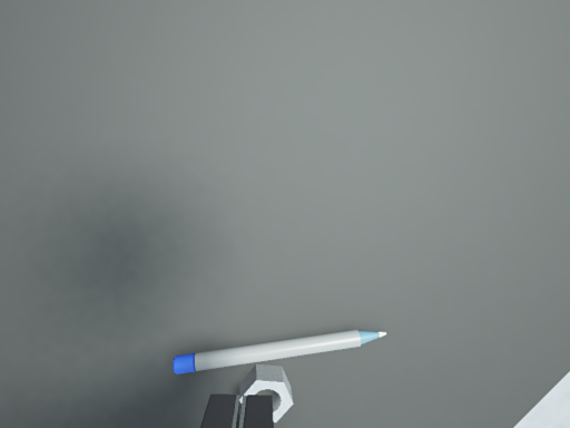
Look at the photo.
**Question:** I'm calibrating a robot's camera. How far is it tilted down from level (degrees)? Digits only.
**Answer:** 76

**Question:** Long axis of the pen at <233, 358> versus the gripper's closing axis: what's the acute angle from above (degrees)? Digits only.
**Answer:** 8

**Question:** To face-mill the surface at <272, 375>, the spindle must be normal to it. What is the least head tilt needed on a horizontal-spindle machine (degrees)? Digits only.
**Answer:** 0

